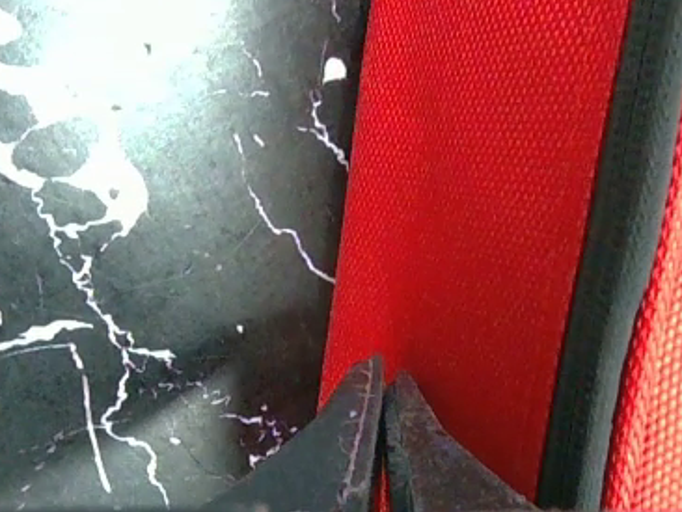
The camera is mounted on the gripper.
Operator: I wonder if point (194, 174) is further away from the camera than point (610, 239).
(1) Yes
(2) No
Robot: 1
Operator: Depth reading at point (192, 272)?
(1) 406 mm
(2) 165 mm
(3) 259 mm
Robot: 2
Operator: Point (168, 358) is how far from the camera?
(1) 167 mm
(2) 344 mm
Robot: 1
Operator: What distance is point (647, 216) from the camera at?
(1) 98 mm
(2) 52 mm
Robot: 1
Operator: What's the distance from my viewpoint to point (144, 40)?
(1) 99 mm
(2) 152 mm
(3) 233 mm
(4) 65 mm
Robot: 2
